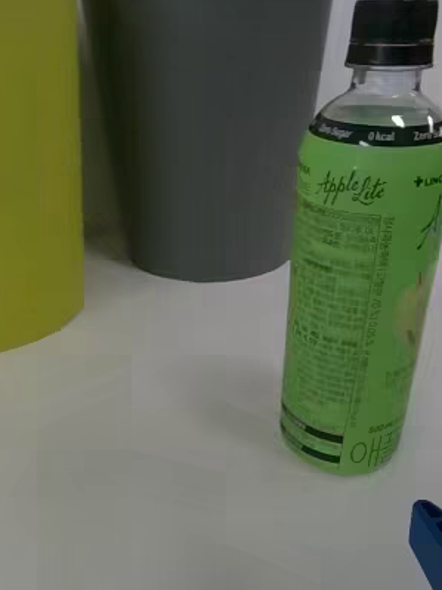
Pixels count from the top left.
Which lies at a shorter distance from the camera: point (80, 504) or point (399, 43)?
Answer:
point (399, 43)
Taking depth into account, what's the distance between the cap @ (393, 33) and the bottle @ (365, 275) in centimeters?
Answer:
8.7 centimetres
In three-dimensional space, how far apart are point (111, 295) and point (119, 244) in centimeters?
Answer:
11.7 centimetres
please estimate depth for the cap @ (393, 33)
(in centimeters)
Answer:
21.7 centimetres
